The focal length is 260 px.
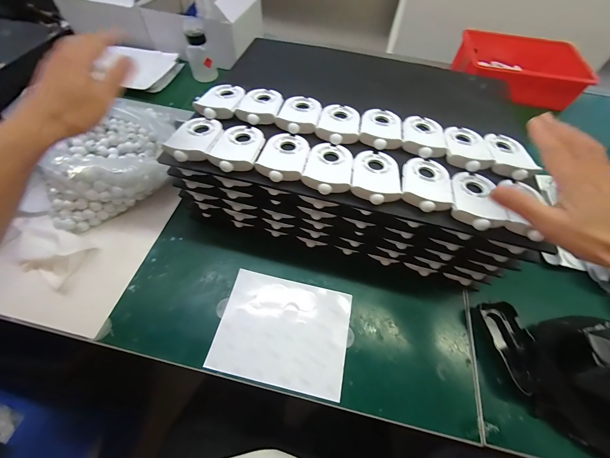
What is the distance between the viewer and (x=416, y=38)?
156.5cm

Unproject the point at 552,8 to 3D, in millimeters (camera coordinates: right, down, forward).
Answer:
(1129, -1005, 1186)

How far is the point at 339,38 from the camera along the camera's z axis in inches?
63.63

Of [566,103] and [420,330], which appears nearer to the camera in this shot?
[420,330]

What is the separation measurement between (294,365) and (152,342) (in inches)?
7.34

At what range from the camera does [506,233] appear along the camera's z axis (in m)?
0.300

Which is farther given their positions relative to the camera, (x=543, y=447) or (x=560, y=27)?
(x=560, y=27)

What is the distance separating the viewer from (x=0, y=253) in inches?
14.61

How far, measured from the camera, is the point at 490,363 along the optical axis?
349 mm

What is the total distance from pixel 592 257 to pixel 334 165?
25.3cm

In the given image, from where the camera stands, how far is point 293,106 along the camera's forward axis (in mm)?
391

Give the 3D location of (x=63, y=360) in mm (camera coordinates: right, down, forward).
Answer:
(-852, 464, 914)

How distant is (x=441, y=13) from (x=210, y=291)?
75.22 inches

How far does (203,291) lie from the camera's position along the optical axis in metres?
0.375

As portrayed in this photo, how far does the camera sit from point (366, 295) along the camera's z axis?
39.5 cm

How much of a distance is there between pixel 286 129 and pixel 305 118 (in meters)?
0.034

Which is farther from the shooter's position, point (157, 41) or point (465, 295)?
point (157, 41)

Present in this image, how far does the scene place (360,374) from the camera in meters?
0.332

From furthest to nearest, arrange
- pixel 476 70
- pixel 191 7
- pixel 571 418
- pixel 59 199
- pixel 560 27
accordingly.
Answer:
pixel 560 27 > pixel 191 7 > pixel 476 70 > pixel 59 199 > pixel 571 418

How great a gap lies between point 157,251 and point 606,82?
184.7 cm

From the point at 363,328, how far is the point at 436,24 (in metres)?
1.853

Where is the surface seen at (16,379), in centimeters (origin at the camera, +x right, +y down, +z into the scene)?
(-92.0, 48.0, 82.9)

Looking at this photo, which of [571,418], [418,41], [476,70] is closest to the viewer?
[571,418]
